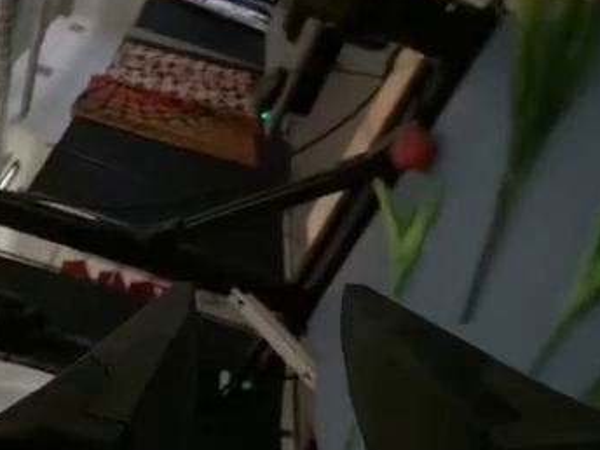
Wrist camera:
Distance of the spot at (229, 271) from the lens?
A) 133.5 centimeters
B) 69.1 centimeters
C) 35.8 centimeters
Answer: B
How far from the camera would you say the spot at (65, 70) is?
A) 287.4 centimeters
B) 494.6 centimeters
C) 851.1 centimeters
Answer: B
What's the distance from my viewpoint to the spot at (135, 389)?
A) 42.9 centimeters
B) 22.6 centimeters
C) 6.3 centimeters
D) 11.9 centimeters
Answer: C
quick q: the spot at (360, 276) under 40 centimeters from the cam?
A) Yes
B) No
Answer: B
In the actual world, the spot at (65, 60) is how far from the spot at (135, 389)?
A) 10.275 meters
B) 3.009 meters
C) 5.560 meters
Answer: C
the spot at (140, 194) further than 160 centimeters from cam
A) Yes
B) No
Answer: A
